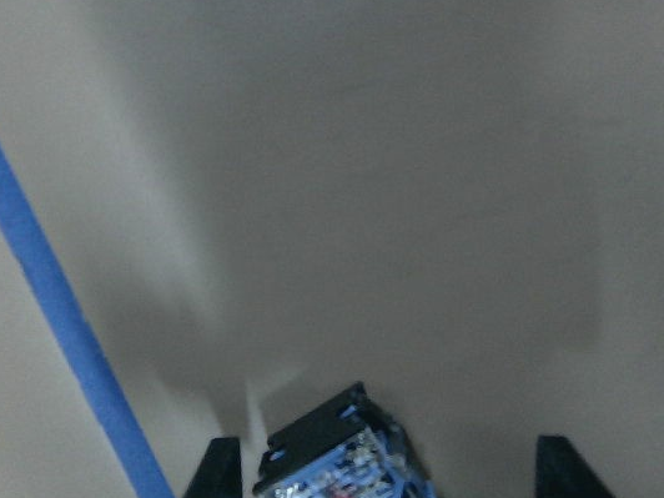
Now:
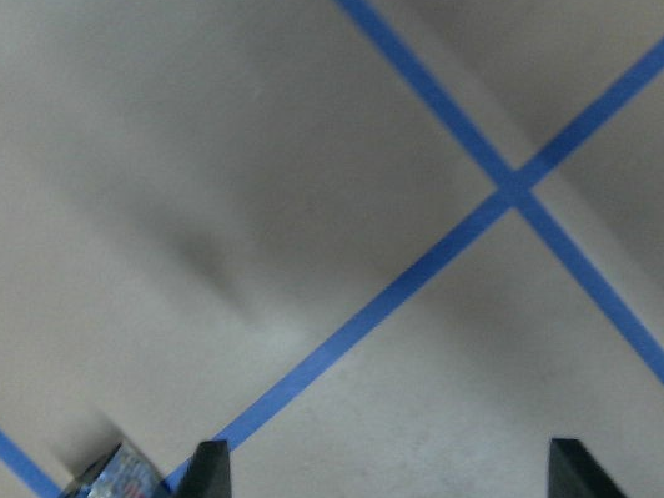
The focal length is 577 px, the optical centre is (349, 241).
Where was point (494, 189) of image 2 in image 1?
out of view
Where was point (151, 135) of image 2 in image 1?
[561, 155]
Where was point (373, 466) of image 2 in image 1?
out of view
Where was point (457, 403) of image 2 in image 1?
out of view
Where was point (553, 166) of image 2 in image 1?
out of view
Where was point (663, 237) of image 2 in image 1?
out of view
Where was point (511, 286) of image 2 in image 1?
out of view
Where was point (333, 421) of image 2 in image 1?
out of view
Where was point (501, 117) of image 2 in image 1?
out of view
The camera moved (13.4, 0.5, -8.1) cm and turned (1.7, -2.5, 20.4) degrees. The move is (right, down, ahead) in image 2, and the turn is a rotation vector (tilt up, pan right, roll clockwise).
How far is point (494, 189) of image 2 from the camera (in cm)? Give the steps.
Match in image 1: out of view, so can't triangulate
Estimated depth ≈ 24.4 cm
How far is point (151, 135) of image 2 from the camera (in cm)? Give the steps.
Match in image 1: (561, 155)
Lens distortion: small
Corrected for the turn = (561, 155) rotated by (-1.7, 2.5, -20.4) degrees = (547, 97)
Shift in x = 547 − 151 = 396 px
Pixels from centre = 547 − 349 = 198 px
Depth = (focal length × move right − pixels from centre × move ahead) ÷ shift = (577 × 13.4 − 198 × (-8.1)) ÷ 396 = (7731.8 − (-1603.8)) ÷ 396 = 9335.6 ÷ 396 = 23.6 cm
